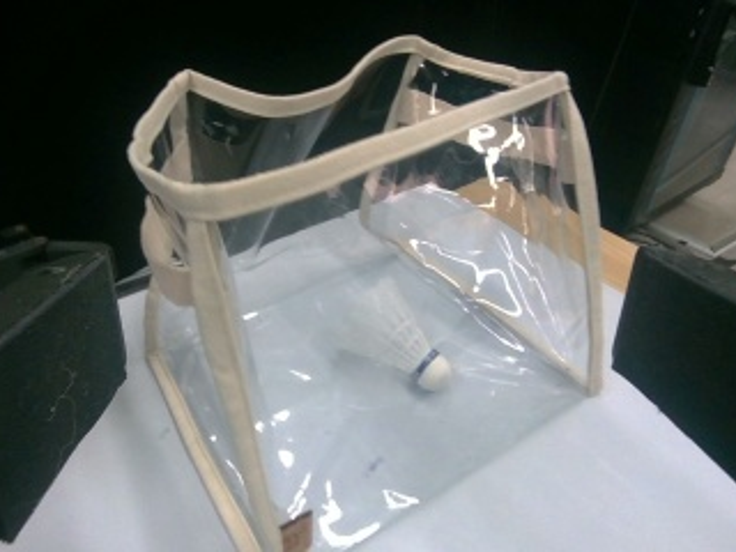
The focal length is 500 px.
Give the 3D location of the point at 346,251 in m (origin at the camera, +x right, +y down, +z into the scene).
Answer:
(-0.021, -0.023, 0.471)

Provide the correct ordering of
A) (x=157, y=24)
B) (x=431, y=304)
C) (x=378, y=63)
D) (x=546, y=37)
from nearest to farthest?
(x=378, y=63)
(x=431, y=304)
(x=157, y=24)
(x=546, y=37)

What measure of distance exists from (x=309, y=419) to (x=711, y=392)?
278 mm

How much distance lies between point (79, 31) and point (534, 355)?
0.48 meters

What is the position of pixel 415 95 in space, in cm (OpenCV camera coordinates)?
(3.4, -13.4, 37.4)

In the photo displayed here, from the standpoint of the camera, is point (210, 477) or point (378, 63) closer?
point (210, 477)

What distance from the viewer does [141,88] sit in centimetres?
49.3

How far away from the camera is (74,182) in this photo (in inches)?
18.87

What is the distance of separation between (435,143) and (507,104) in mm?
65

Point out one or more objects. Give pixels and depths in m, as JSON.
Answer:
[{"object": "shuttlecock", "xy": [403, 334], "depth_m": 0.388}]

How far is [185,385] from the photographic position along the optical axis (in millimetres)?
351

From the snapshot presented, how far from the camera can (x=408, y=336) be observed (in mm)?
387

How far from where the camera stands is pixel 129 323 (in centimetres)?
39.0

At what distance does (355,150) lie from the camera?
16.7 centimetres

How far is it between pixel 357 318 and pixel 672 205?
69.50 inches

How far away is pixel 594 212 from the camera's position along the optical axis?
0.30m

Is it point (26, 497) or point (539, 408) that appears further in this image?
point (539, 408)

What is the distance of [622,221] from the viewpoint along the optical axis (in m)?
1.56
